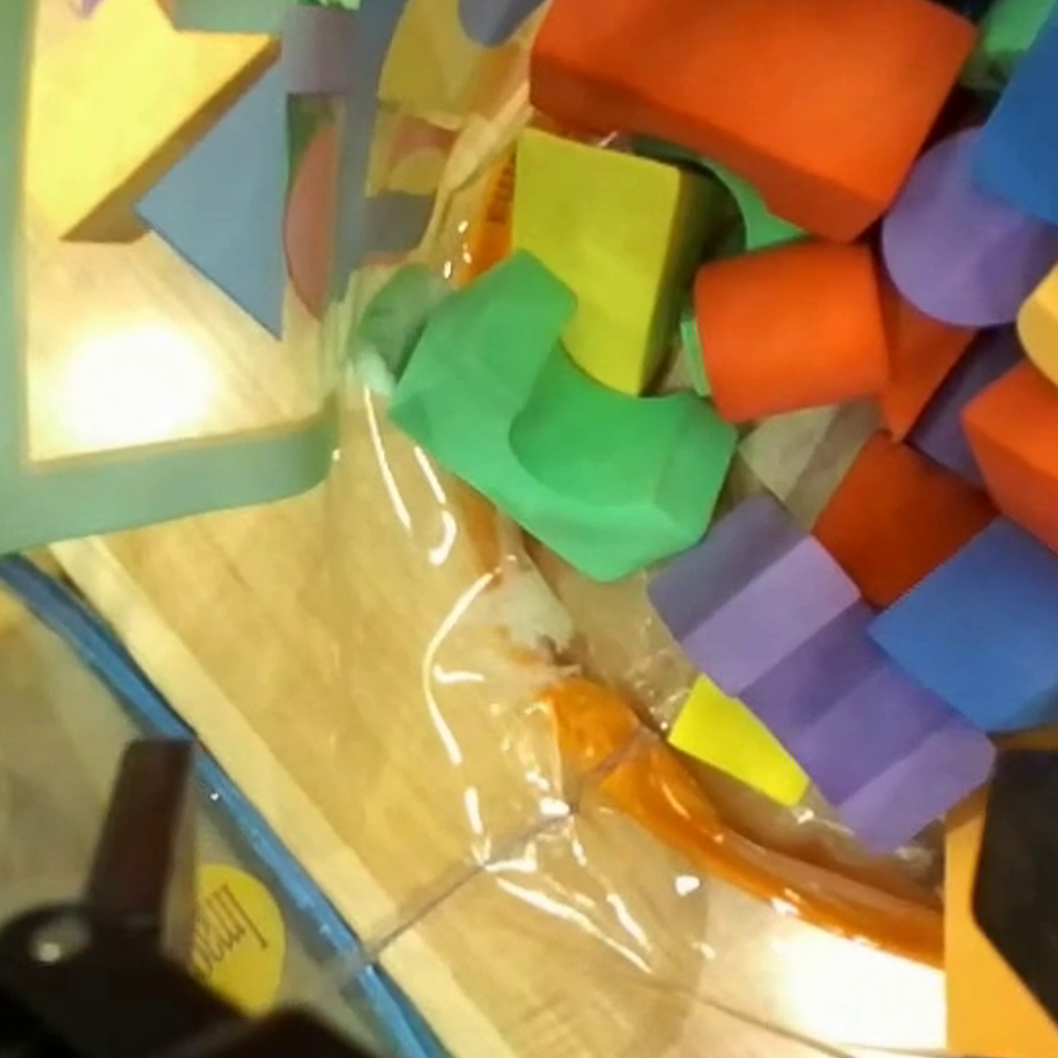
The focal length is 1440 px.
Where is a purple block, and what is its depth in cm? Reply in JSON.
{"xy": [976, 251], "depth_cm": 26.9}
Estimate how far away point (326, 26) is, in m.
0.256
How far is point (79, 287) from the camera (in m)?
0.444
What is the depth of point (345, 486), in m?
0.419
